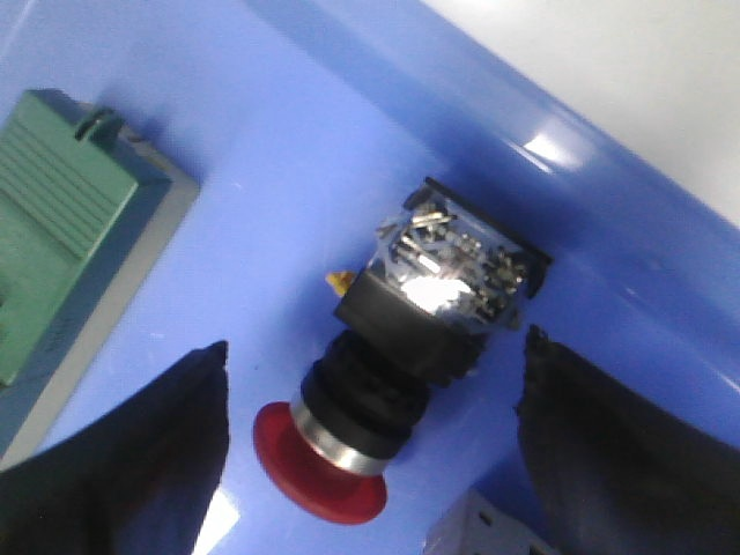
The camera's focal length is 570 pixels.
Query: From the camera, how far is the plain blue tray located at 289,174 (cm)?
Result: 16.6 cm
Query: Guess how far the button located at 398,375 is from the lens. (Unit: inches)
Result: 5.3 in
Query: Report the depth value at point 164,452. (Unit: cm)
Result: 8.2 cm
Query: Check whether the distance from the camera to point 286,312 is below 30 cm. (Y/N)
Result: Y
